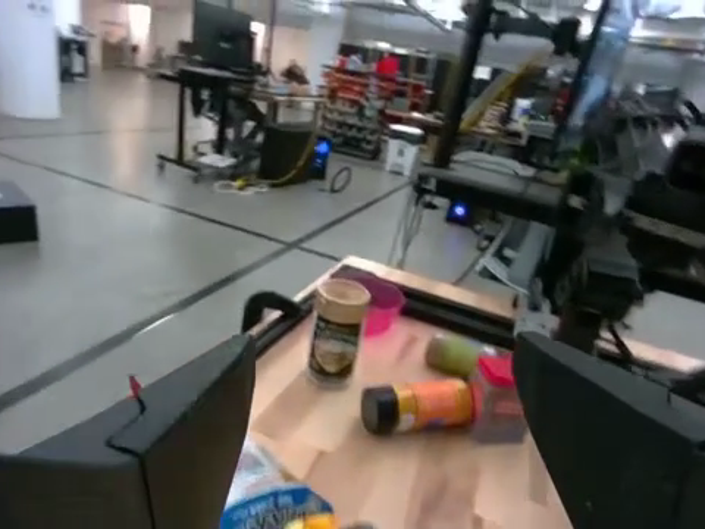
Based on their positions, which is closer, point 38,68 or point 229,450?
point 229,450

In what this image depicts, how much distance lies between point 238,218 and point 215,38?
5.071 feet

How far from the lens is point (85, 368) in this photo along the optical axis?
67.96 inches

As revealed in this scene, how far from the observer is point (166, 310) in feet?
7.155

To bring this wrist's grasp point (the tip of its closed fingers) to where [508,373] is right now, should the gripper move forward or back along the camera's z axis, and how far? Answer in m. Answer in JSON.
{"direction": "forward", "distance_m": 0.369}

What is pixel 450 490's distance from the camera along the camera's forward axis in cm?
43.0

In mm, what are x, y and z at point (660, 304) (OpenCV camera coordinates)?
(1988, 262, 3095)

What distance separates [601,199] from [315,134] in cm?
420.1

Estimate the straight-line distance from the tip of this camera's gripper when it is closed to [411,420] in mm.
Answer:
392

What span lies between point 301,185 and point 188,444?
4672mm

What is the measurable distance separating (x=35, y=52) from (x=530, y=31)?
505.7 centimetres

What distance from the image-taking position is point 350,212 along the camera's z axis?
4.147 metres

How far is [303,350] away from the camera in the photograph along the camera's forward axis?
1.961 ft

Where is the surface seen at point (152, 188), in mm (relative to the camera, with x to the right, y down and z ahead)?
(-1624, -611, 3811)

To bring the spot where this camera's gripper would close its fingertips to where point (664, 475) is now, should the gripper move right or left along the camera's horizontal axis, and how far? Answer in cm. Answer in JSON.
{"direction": "right", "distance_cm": 3.4}

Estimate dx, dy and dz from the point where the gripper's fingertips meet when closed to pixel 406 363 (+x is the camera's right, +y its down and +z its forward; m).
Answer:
(0.061, 0.107, 0.502)

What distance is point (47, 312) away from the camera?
2009mm

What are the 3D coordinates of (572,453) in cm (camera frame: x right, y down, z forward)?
(3.9, 3.4, 8.5)

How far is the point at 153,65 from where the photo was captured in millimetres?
5356

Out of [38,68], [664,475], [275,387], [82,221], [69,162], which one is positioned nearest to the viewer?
[664,475]

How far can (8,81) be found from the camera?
4.464 meters

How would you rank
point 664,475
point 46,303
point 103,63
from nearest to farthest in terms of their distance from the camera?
point 664,475, point 46,303, point 103,63

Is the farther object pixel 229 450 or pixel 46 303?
pixel 46 303

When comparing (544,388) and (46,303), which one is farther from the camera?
(46,303)

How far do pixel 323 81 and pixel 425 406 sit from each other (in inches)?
197.93

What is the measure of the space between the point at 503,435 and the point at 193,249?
2637 millimetres

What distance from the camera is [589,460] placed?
0.261 ft
